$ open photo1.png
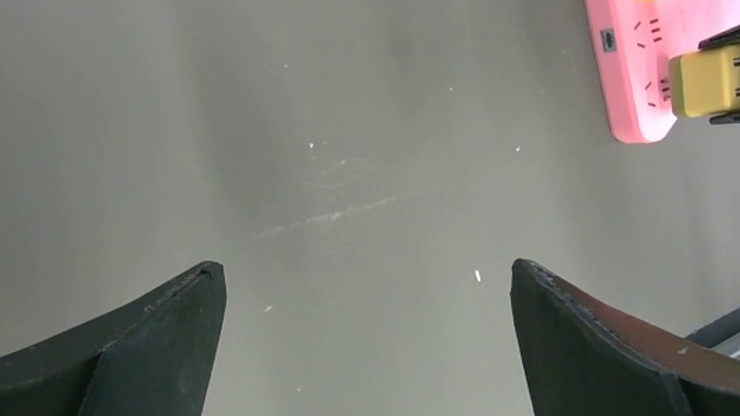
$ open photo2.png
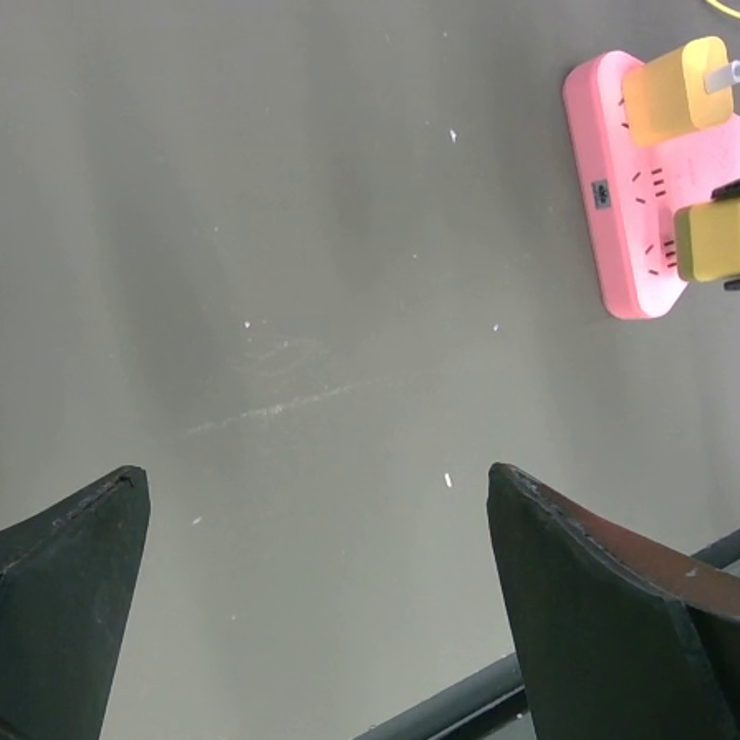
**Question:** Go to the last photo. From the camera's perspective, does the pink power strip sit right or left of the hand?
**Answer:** Right

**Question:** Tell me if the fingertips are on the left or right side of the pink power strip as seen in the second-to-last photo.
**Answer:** Left

